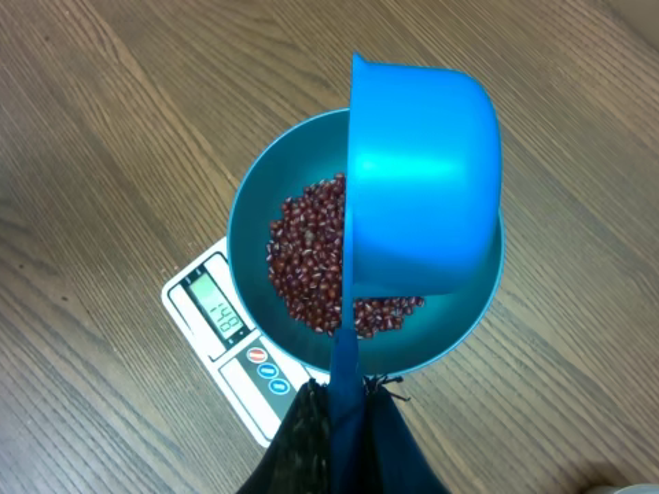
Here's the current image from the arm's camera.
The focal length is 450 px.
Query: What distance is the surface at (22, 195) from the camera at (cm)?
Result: That's 40.2 centimeters.
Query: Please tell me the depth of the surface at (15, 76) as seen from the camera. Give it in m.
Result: Somewhere near 0.426 meters.
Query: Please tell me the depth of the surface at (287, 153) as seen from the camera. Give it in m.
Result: Close to 0.298 meters.
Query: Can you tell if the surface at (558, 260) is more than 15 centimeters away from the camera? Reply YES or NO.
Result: YES
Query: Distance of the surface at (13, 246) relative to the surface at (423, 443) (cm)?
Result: Best guess: 37.7 centimeters.
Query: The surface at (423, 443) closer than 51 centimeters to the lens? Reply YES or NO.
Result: YES
